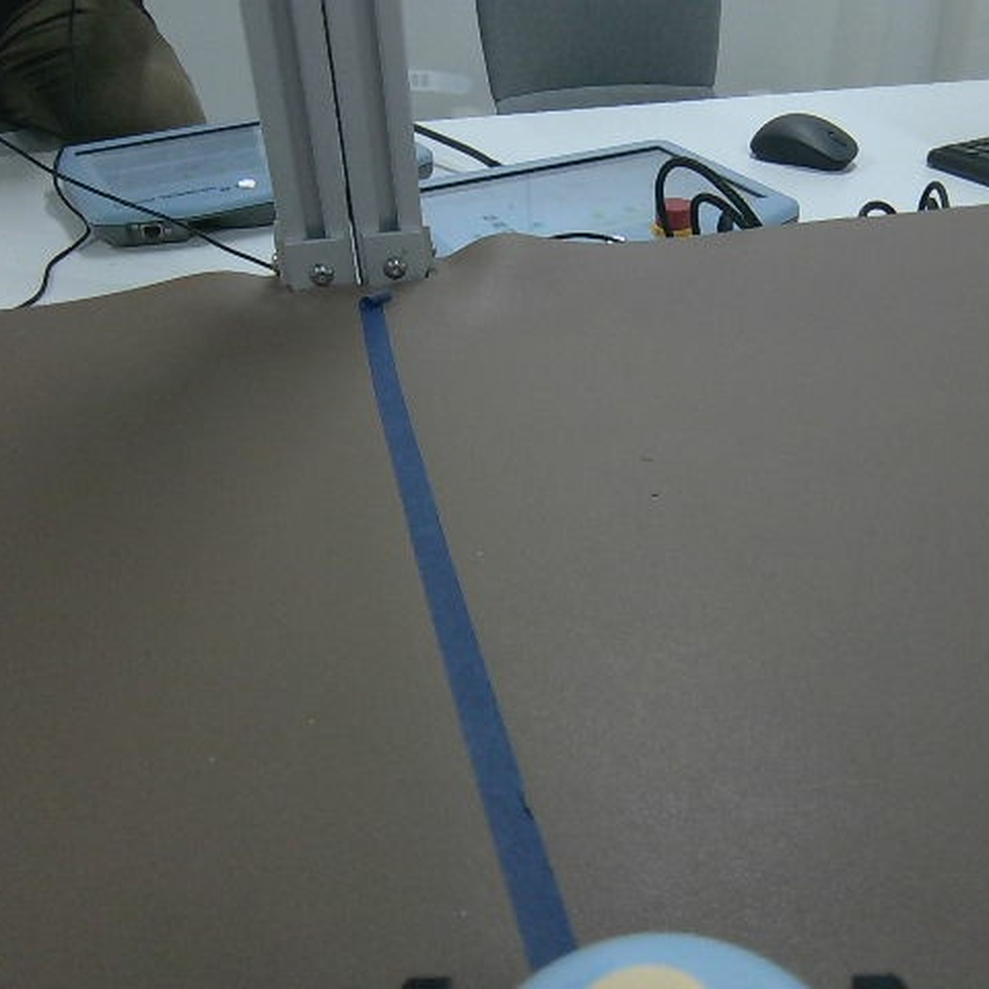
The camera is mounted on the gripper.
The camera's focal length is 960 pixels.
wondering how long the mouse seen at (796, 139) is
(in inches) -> 4
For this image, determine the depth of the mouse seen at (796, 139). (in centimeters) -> 92
